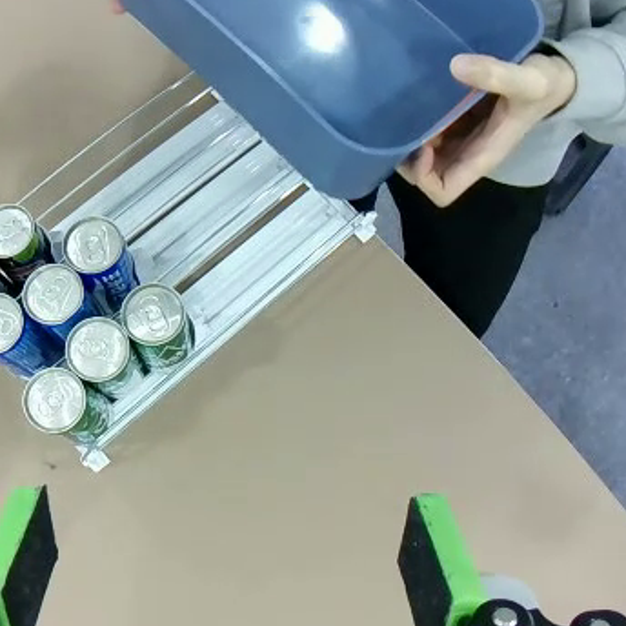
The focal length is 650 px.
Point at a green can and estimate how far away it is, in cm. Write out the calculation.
Pixel: (155, 317)
Edge pixels: (131, 339), (186, 311)
Span in pixels = sqrt((186 - 131)^2 + (339 - 311)^2) = 62 px
Real span: about 4.9 cm
Depth = focal length * real span / span in pixels = 650 * 4.9 / 62 = 51.4 cm
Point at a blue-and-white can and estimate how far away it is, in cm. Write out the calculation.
Pixel: (99, 253)
Edge pixels: (83, 278), (125, 243)
Span in pixels = sqrt((125 - 83)^2 + (278 - 243)^2) = 55 px
Real span: about 4.5 cm
Depth = focal length * real span / span in pixels = 650 * 4.5 / 55 = 53.2 cm
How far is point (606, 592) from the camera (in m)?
0.59
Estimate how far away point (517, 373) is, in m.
1.58
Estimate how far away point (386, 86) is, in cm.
45.9
